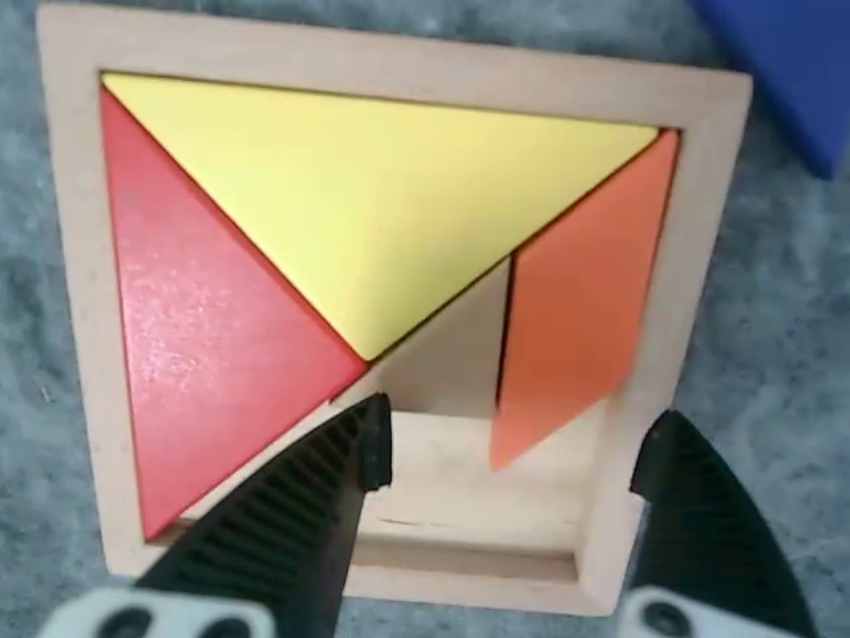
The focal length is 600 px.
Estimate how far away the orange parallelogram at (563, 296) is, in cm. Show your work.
Physical size ≈ 2.8 cm
Opposite edges: (509, 285), (643, 313)
Size in the image = √((643 − 509)² + (313 − 285)²) = 137 px
Depth = focal length × physical size / size in the image = 600 × 2.8 / 137 = 12.3 cm
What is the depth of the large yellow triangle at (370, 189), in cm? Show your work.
Physical size ≈ 5.0 cm
Opposite edges: (354, 350), (379, 100)
Size in the image = √((379 − 354)² + (350 − 100)²) = 251 px
Depth = focal length × physical size / size in the image = 600 × 5.0 / 251 = 12.0 cm
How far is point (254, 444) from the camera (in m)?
0.135
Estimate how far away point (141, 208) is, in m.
0.118
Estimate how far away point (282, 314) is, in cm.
12.4
